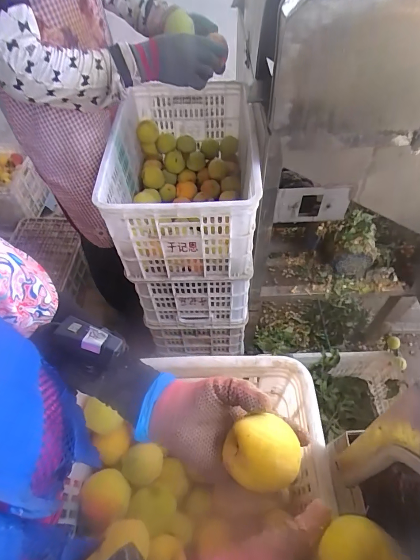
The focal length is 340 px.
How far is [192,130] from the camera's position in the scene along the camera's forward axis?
1.049 metres

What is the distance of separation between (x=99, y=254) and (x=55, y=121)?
49.6 cm

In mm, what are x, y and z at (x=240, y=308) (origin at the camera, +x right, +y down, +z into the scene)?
(92, 85, 1020)

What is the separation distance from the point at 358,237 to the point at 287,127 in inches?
21.39

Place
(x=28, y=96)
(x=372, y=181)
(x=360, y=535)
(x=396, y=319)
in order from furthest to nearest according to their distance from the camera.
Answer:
1. (x=396, y=319)
2. (x=372, y=181)
3. (x=28, y=96)
4. (x=360, y=535)

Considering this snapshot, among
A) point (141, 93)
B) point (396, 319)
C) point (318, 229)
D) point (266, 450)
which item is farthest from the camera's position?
point (396, 319)

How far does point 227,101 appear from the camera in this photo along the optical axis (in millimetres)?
1005

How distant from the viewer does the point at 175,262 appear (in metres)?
0.841

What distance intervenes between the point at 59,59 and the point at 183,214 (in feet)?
1.123

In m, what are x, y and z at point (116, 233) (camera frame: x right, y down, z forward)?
(-0.210, -0.104, 0.757)

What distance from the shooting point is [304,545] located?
0.251 meters

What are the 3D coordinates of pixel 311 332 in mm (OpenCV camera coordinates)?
(470, 245, 1556)

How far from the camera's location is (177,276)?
88.1cm

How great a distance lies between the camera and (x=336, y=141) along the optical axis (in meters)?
0.726

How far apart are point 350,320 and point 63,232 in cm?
143.7

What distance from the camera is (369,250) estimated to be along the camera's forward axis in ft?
3.560

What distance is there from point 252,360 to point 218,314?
57.2cm

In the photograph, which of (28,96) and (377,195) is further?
(377,195)

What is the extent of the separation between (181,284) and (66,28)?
0.601m

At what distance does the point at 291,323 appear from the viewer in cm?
157.9

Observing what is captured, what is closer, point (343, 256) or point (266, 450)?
point (266, 450)

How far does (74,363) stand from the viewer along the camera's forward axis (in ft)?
1.163

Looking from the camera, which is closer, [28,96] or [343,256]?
[28,96]
